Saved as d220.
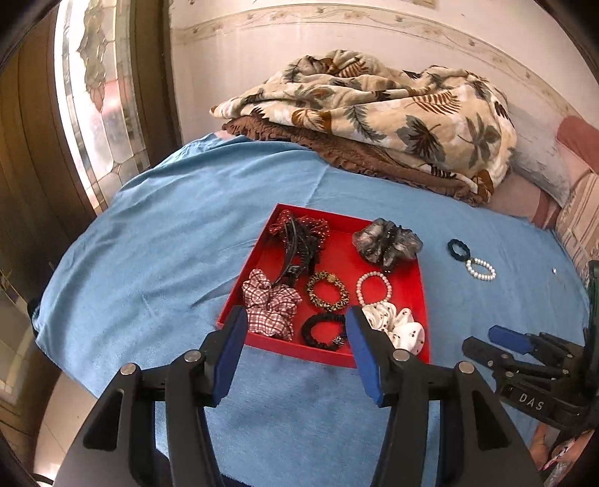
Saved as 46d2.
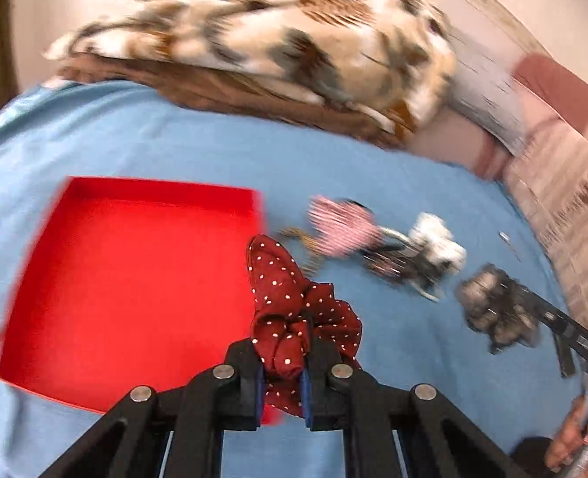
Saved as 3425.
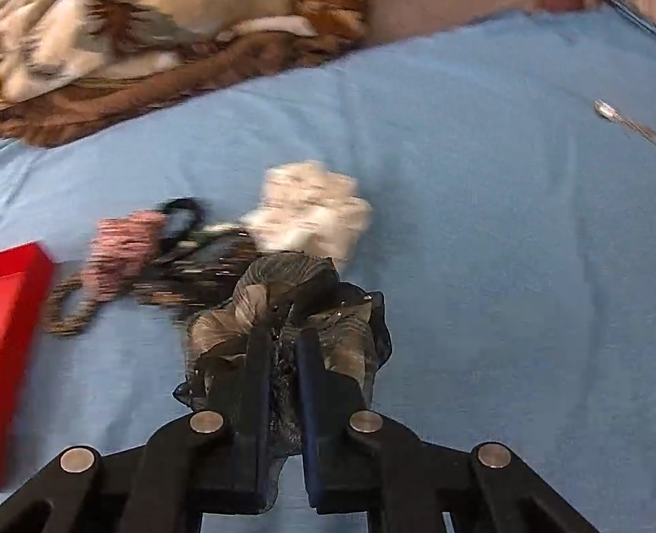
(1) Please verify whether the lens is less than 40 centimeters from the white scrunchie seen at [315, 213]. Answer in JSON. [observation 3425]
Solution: {"estimate": true}
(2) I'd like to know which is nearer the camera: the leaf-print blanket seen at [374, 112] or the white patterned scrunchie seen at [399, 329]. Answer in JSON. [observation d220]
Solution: {"estimate": "white patterned scrunchie"}
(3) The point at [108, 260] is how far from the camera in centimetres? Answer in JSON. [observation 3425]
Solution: {"estimate_cm": 26.2}
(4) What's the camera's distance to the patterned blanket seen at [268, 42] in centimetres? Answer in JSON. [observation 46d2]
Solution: {"estimate_cm": 37.0}
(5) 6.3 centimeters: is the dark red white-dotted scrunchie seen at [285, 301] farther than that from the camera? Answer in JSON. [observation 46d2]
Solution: {"estimate": true}
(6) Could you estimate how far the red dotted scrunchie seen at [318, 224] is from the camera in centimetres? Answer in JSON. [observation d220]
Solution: {"estimate_cm": 35.9}
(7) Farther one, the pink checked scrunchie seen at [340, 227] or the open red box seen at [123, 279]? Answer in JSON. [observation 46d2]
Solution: {"estimate": "pink checked scrunchie"}
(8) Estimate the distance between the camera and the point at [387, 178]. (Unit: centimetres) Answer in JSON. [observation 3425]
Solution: {"estimate_cm": 31.8}
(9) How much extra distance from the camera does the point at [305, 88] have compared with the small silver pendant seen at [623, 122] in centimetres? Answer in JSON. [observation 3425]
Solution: {"estimate_cm": 14.2}
